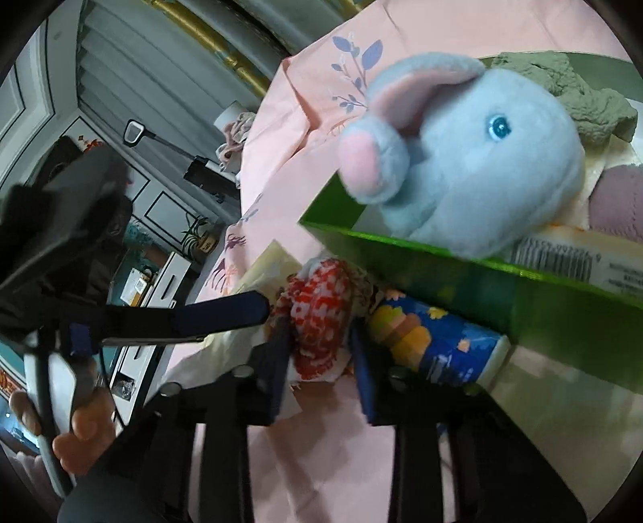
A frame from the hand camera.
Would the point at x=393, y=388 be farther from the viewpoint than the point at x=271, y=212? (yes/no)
no
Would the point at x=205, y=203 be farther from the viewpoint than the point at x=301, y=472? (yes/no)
yes
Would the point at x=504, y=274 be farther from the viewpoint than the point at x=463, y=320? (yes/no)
no
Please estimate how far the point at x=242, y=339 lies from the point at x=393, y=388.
The straight-line distance between the point at x=242, y=339 and the point at x=393, y=388 is 9.0 centimetres.
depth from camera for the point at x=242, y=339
The point at x=242, y=339 sits 13.0 centimetres from the camera.
